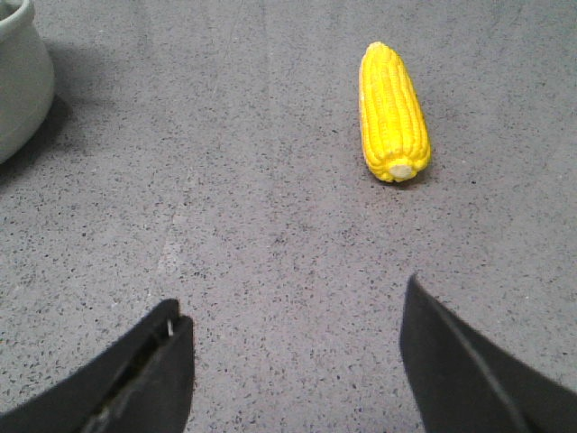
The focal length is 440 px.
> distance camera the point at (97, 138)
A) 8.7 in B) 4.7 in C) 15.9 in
C
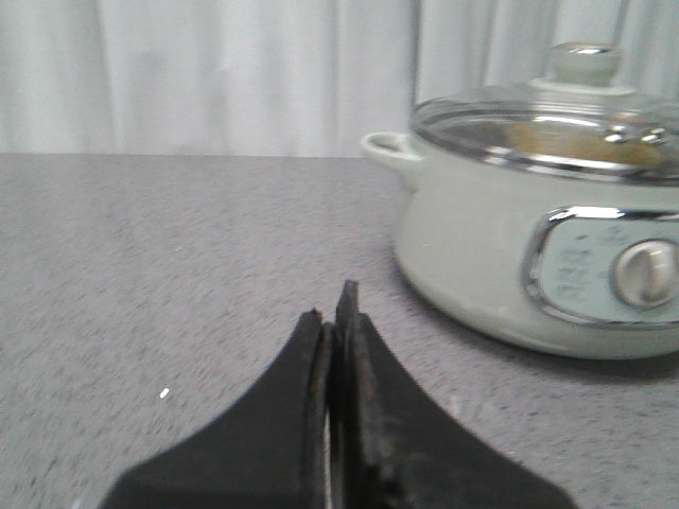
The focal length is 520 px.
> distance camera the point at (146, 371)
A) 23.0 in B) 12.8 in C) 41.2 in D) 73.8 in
B
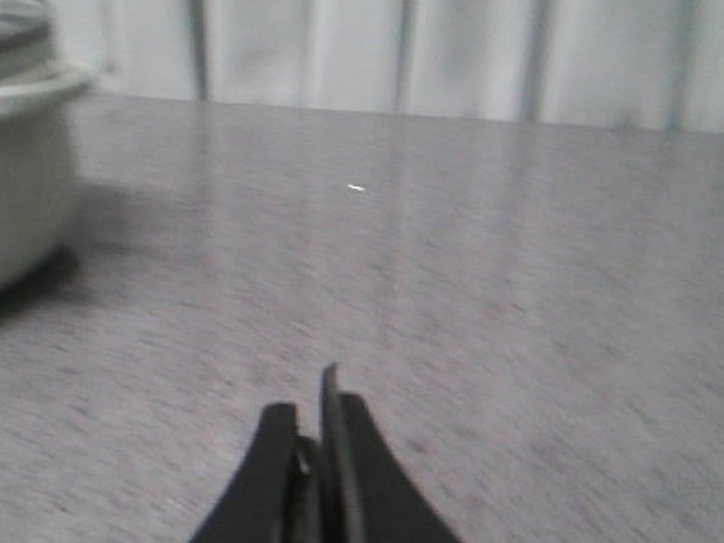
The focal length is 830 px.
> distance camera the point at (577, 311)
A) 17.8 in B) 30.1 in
A
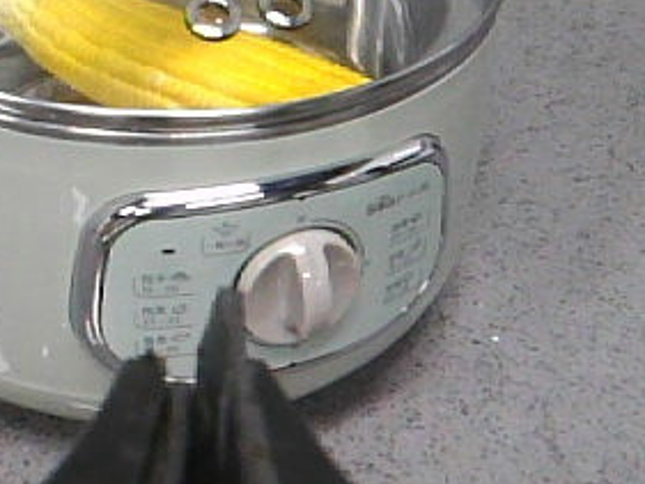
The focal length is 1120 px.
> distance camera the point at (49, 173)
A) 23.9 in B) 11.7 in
B
